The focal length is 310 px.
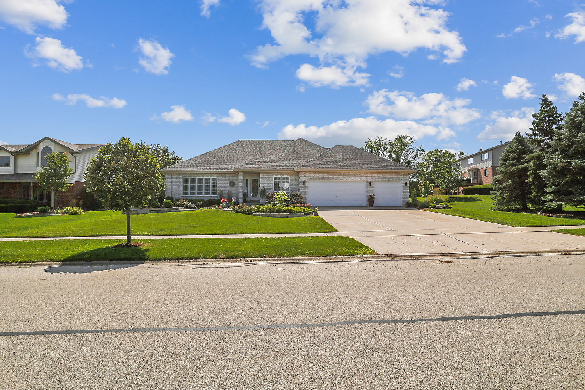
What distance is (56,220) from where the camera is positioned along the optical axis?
19203 millimetres

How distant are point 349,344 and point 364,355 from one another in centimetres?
26

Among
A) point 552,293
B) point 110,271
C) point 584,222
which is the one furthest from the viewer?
point 584,222

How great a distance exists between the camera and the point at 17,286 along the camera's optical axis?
6.11 m

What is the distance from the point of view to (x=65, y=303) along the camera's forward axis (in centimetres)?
512

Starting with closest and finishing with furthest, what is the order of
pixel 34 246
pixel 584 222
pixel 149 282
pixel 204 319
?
pixel 204 319, pixel 149 282, pixel 34 246, pixel 584 222

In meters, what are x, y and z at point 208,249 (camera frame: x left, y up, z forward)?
(2.66, -1.70, 9.62)

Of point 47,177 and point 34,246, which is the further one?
point 47,177

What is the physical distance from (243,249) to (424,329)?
6.48 meters

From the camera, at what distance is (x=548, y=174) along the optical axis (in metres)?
19.8

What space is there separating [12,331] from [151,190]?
6.57 meters

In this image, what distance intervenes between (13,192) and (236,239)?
29.8m

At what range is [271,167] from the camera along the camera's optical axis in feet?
86.9

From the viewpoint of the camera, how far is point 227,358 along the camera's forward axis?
3.38m

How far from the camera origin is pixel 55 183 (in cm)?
2395

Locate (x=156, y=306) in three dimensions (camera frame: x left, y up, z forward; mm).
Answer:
(2215, -1810, 4965)

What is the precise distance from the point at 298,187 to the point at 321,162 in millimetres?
2901

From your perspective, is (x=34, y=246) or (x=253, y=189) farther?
(x=253, y=189)

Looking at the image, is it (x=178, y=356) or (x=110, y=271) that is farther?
(x=110, y=271)

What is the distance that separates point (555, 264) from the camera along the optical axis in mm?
7414

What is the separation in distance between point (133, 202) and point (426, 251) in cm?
938

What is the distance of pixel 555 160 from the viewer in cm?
1934

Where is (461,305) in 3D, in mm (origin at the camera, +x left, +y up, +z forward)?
(-2644, -1729, 4777)
